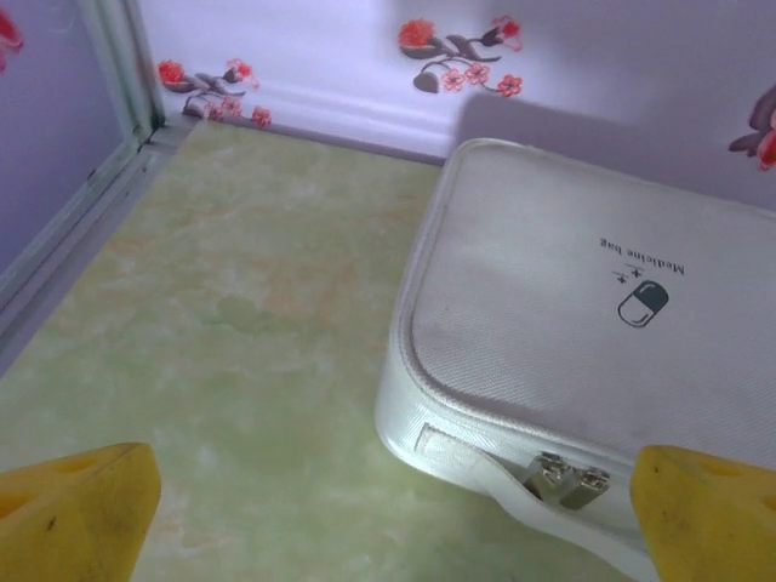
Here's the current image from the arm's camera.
Should you shift left or right to be lined up with the white zipped medicine bag located at (583, 326)?
Right.
how much further forward from the gripper tips to the white zipped medicine bag located at (583, 326)
Measure in centimeters.
13.6 cm.
